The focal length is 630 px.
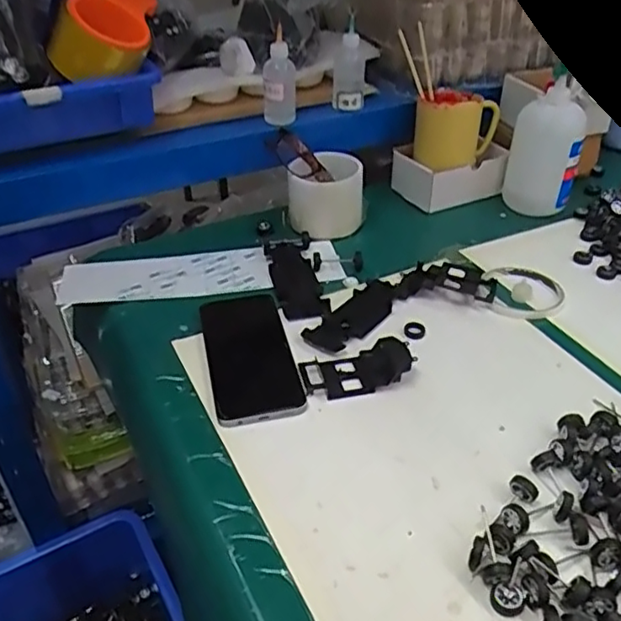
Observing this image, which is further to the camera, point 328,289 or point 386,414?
point 328,289

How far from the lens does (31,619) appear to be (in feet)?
3.102

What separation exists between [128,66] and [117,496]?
2.071ft

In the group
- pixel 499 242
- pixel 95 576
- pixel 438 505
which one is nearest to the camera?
pixel 438 505

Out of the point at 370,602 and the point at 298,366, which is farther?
the point at 298,366

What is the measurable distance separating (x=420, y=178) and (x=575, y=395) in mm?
356

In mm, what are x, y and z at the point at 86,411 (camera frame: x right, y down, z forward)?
(-302, 136, 843)

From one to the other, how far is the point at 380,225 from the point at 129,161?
298mm

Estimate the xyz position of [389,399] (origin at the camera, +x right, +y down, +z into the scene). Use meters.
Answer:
(0.066, 0.074, 0.522)

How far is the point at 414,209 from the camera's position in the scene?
80.2 centimetres

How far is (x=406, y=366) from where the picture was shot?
1.732 ft

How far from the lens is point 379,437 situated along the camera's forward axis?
48.7cm

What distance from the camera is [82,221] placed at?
5.190 ft

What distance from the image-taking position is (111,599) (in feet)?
3.273

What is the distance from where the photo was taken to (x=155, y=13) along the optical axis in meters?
0.700

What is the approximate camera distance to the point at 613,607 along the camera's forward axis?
36.7cm

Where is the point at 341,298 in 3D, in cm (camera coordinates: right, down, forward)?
(3.1, -1.2, 63.0)

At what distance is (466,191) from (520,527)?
475 mm

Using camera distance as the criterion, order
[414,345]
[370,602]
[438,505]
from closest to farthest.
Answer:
[370,602]
[438,505]
[414,345]

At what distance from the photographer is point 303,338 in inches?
22.86

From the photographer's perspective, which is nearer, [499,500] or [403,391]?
[499,500]

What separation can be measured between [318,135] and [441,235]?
190mm

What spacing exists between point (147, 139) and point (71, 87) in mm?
99
